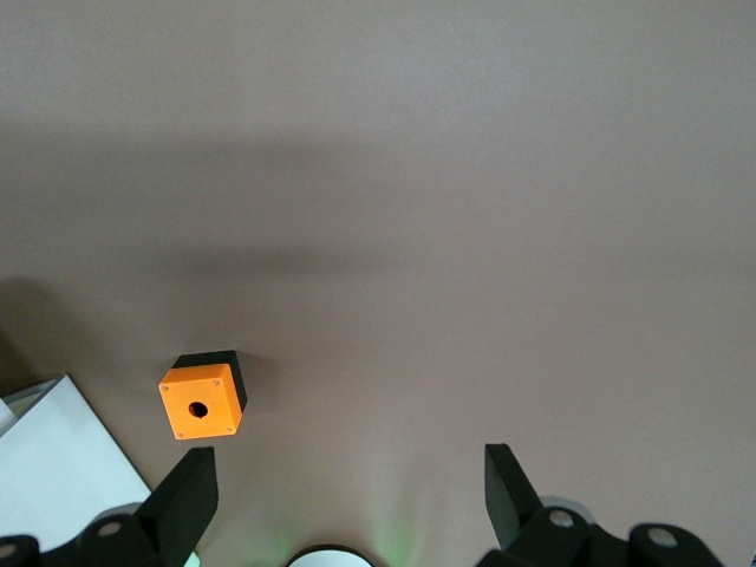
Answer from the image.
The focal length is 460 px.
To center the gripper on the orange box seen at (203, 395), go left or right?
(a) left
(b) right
a

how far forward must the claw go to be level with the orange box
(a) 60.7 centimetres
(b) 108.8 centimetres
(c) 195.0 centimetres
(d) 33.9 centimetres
d

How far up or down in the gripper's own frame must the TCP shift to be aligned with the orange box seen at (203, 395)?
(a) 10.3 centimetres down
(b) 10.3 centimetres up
a

